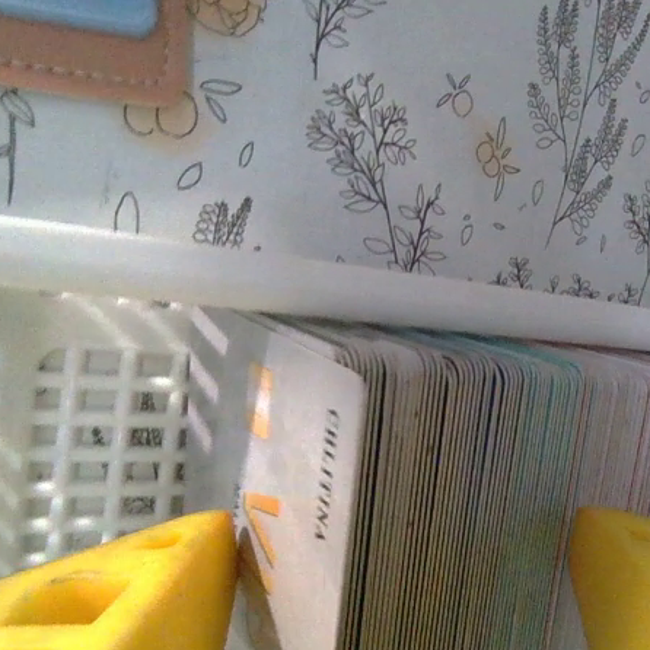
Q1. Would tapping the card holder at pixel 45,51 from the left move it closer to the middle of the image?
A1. Yes

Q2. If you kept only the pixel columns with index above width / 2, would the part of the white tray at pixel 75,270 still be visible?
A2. No

